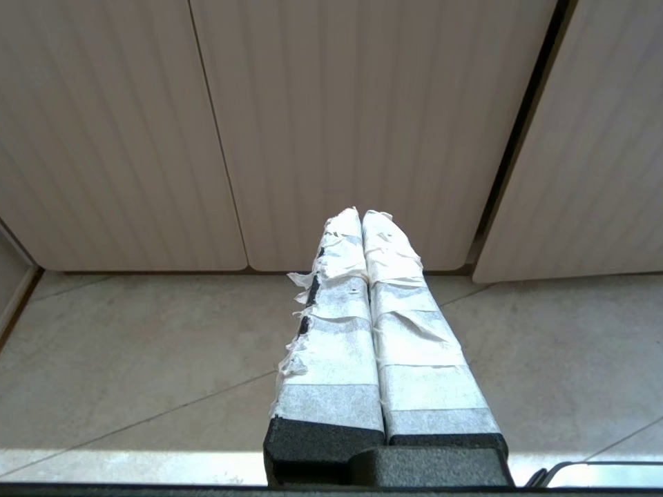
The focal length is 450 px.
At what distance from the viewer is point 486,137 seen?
66.2 centimetres

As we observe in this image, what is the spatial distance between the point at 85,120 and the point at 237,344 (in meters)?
0.46

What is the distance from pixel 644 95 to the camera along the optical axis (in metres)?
0.61

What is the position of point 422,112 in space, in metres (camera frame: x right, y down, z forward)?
(0.126, -0.189, 0.628)

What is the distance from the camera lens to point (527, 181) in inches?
28.58

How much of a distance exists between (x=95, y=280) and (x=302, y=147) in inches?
22.87

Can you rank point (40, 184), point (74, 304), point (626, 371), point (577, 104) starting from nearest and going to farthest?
point (577, 104) → point (40, 184) → point (626, 371) → point (74, 304)

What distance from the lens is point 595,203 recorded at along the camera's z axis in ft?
2.51

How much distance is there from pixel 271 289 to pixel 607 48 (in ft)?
2.24

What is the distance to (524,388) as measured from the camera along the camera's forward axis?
0.79 meters

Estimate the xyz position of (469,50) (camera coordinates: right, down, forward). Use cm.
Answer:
(17.1, -24.6, 56.2)

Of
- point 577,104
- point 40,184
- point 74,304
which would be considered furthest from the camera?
point 74,304

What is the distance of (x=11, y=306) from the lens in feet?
2.87

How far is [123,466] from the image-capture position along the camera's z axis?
2.285 feet

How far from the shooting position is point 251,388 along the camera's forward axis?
78.8 cm

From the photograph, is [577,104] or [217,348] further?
[217,348]

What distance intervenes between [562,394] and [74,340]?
90.3cm

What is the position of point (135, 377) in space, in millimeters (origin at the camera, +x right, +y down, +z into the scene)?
(-353, 233, 801)

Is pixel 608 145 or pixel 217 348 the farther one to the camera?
pixel 217 348

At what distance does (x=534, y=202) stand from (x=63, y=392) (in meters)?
0.88

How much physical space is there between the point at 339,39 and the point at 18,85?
0.43 meters

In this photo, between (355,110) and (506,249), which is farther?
(506,249)

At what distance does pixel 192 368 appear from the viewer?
813mm
